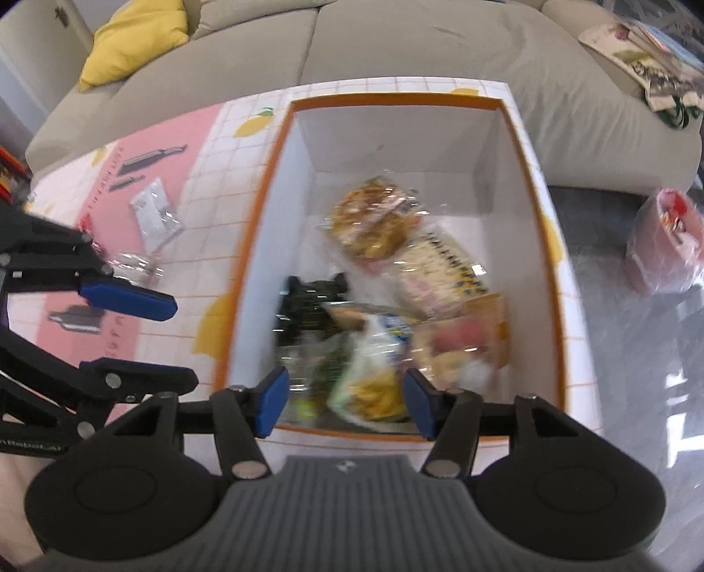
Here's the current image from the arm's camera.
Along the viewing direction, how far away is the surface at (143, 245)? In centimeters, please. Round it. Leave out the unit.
39
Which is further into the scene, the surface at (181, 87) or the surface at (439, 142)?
surface at (181, 87)
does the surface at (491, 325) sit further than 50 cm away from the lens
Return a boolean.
False
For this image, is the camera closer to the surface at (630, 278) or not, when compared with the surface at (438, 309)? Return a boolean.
False
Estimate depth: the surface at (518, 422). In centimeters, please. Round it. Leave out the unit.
7
